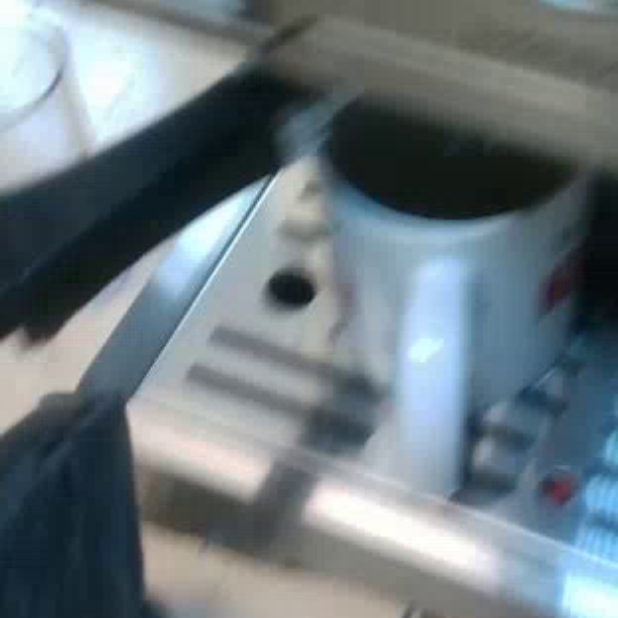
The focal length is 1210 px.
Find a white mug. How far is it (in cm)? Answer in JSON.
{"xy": [456, 234], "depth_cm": 31.5}
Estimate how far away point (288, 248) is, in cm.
42.5
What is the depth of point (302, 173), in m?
0.445
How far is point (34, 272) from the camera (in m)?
0.251
